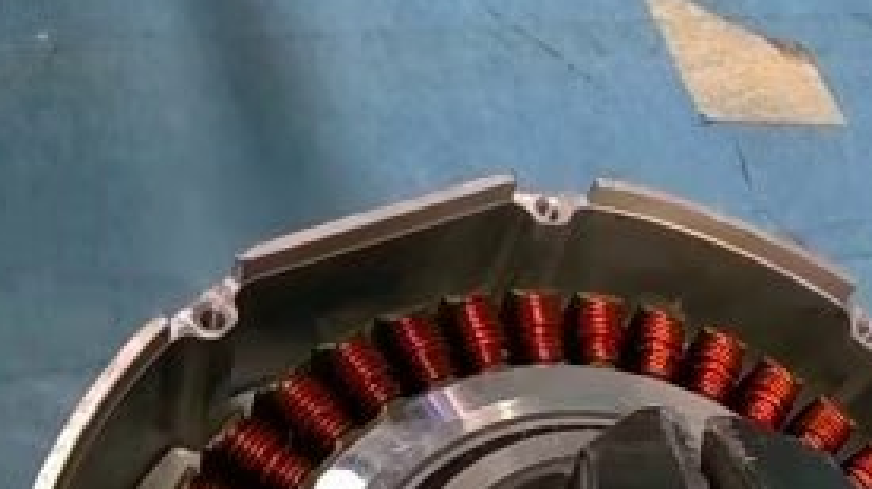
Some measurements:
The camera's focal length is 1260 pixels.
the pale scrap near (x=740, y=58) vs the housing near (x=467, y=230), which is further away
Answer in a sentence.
As for the pale scrap near (x=740, y=58) and the housing near (x=467, y=230), the farther away is the pale scrap.
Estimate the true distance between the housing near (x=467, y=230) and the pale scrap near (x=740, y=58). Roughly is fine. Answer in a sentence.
The segment joining the housing near (x=467, y=230) and the pale scrap near (x=740, y=58) has a length of 8 centimeters.
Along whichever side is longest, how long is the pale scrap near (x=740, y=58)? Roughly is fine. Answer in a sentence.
The maximum extent of the pale scrap near (x=740, y=58) is roughly 3 centimeters.
